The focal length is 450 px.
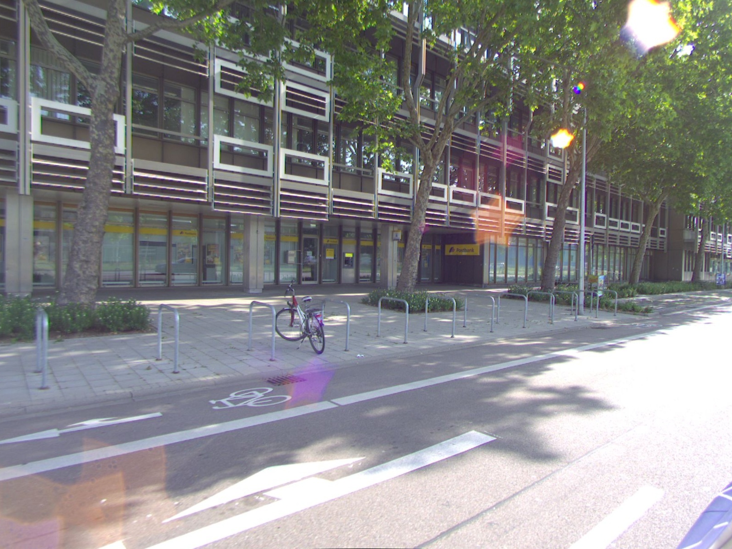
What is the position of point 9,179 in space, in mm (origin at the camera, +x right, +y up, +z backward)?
(-9301, 2391, -11851)

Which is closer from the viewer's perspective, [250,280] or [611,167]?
[250,280]

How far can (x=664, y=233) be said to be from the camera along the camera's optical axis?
4444cm

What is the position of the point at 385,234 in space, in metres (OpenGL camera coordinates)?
(0.98, 1.97, -22.88)

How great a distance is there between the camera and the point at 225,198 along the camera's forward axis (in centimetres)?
1677

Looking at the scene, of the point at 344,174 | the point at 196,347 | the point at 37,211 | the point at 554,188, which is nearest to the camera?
the point at 196,347

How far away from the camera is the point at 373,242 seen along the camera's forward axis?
25.7 m

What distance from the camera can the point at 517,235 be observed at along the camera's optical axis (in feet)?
100

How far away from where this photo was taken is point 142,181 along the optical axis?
14.0 m

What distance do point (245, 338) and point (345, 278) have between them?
51.8 ft

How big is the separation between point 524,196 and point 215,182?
19.6 metres

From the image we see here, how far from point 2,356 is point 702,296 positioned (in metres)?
31.0

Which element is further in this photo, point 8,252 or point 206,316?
point 8,252

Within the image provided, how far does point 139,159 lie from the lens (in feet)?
45.5

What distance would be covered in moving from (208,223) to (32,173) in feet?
24.3

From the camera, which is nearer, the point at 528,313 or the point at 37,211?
the point at 528,313

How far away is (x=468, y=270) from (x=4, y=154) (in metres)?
22.8

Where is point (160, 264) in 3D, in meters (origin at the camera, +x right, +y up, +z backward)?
(-8.34, 0.41, -18.46)

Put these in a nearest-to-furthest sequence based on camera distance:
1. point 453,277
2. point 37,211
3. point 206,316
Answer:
point 206,316, point 37,211, point 453,277

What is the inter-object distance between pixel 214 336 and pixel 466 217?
19.6 m

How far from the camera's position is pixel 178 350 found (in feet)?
25.0

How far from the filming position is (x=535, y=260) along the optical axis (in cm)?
3309

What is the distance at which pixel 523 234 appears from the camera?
3001cm
